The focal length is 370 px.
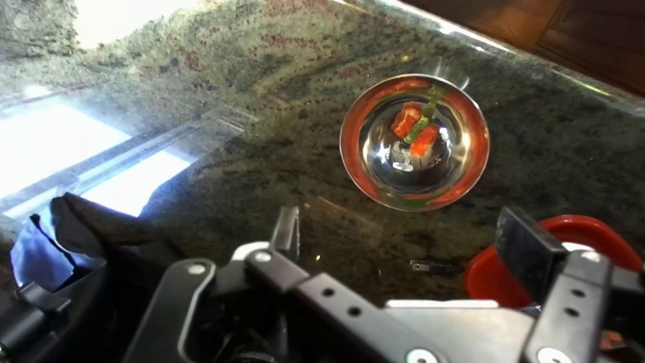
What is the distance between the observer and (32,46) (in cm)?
45.2

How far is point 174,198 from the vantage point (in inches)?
19.49

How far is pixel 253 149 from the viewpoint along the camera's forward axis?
42.8 centimetres

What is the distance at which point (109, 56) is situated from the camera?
1.403 feet

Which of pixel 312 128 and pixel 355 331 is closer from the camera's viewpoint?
pixel 355 331

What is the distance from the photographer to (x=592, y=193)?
0.344 meters

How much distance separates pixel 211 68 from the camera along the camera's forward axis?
399mm

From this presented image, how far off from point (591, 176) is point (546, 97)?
87mm

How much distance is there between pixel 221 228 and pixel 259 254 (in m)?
0.398

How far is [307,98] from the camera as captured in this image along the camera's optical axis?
0.382 meters

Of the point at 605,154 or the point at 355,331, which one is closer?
the point at 355,331

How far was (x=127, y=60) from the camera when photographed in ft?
1.387

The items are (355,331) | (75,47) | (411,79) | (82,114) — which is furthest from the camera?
(82,114)

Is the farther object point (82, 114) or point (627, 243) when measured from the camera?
point (82, 114)

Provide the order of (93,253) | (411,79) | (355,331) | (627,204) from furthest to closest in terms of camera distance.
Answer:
(93,253) → (627,204) → (411,79) → (355,331)

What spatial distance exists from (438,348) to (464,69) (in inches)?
12.10

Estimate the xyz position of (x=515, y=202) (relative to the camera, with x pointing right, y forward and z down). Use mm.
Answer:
(192, 368, 21)

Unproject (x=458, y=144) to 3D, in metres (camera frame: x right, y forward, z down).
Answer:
(0.119, 0.326, -0.032)

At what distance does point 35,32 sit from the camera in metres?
0.442

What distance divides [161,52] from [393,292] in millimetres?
387

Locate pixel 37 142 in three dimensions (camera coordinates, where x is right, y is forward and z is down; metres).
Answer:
(-0.396, 0.522, -0.055)

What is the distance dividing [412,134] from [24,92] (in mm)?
499

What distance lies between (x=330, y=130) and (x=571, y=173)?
23.2cm
